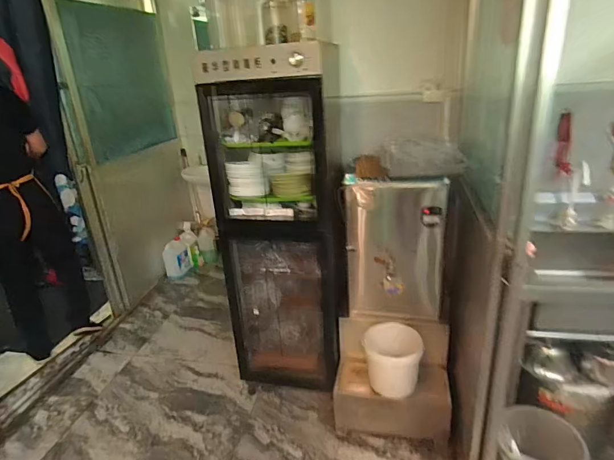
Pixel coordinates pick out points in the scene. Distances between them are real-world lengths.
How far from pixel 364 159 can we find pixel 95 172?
5.717 ft

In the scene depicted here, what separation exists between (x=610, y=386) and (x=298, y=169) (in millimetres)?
1430

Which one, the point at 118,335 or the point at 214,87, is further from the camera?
the point at 118,335

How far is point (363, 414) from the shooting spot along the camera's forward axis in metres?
1.684

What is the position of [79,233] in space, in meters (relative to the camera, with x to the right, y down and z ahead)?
(-1.408, 0.019, 2.492)

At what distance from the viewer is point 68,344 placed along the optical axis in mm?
2415

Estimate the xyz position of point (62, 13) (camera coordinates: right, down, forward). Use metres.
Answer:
(-1.317, -1.170, 2.174)

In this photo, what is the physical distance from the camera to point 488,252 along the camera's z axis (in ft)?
3.633

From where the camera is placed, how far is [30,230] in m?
2.163

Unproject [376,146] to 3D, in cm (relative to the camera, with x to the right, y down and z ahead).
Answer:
(31.5, -38.0, 183.4)

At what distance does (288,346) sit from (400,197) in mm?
1163

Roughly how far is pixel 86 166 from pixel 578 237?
2621 millimetres

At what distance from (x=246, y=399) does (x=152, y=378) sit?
1.912ft

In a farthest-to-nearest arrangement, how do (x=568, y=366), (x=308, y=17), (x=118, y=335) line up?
(x=118, y=335), (x=568, y=366), (x=308, y=17)

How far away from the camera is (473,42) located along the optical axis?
5.091 ft

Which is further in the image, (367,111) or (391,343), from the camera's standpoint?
(367,111)

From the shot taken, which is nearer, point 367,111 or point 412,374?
point 412,374

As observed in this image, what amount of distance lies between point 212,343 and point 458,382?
1.463 m

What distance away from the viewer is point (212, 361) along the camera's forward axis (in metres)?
2.278

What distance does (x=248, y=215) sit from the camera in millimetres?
1711

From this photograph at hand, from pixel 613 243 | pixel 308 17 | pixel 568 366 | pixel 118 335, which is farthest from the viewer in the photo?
pixel 118 335

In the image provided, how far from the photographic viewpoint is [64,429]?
1.905 meters

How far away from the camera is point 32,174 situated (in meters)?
2.119
